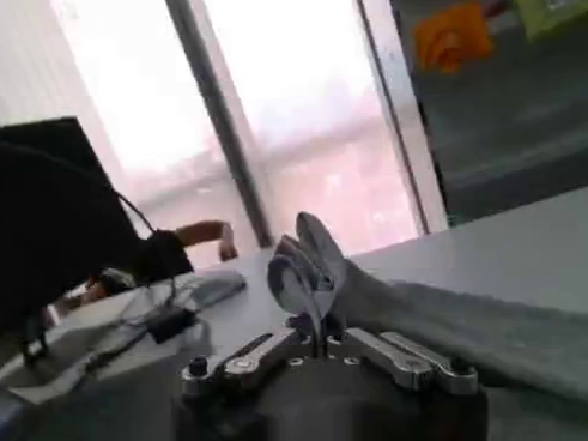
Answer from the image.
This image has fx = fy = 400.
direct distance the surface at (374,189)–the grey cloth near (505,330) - 1.4 m
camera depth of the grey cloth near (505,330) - 0.3 m
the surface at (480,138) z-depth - 1.4 m
